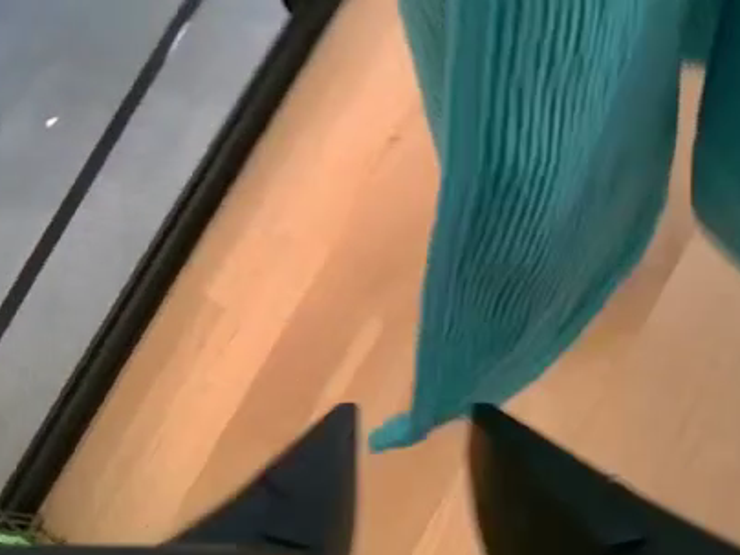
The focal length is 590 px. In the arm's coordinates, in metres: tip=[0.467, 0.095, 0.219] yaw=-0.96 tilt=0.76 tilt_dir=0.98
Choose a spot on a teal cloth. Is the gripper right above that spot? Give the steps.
Teal cloth: pixel (546, 72)
Spot straight below the gripper: (413, 437)
Error right in the picture ~ 0.030 m
Error up in the picture ~ 0.045 m
Picture right, in the arm's axes = (cos(yaw), sin(yaw)) = (cos(-0.96), sin(-0.96)) = (0.574, -0.819)
Picture up, in the arm's axes = (-sin(yaw), cos(yaw)) = (0.819, 0.574)
Move = error right * picture right + error up * picture up = 0.030 * (0.574, -0.819) + 0.045 * (0.819, 0.574) = (0.054, 0.001) m
Target = tip + move = (0.467, 0.095) + (0.054, 0.001) = (0.521, 0.096) m
Distance to move = sqrt(0.054**2 + 0.001**2) = 0.054 m
Lined up (within 0.02 m)? 0.054 >= 0.02, so no
